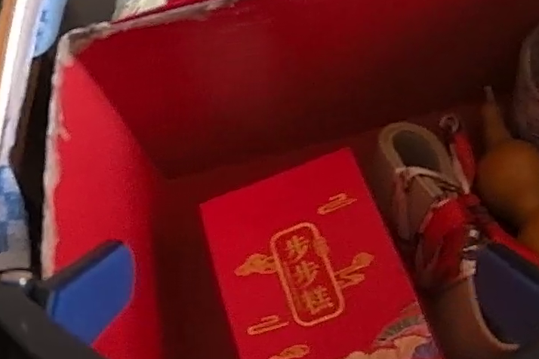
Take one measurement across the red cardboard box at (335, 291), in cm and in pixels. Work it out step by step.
Physical span ≈ 7.8 cm
Edges: (232, 332), (403, 266)
Span in the image = √((403 − 232)² + (332 − 266)²) = 183 px
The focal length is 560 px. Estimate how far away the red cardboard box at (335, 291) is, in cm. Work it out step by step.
Distance from the camera = focal length × physical span / span in the image = 560 × 7.8 / 183 = 23.9 cm
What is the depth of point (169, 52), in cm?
24.5
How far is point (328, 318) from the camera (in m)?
0.22
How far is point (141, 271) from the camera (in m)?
0.24
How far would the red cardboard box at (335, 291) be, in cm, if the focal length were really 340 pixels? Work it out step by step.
Distance from the camera = focal length × physical span / span in the image = 340 × 7.8 / 183 = 14.5 cm
